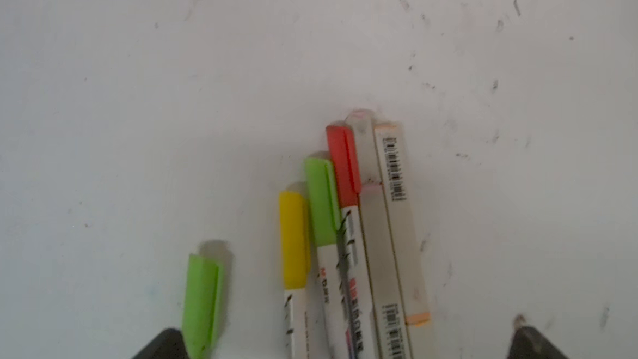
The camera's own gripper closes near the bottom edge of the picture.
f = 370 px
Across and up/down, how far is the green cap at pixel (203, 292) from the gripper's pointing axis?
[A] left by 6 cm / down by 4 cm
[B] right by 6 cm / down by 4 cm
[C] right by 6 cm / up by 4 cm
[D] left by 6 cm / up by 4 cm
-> A
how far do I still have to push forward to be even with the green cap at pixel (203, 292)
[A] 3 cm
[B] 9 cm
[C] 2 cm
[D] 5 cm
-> D
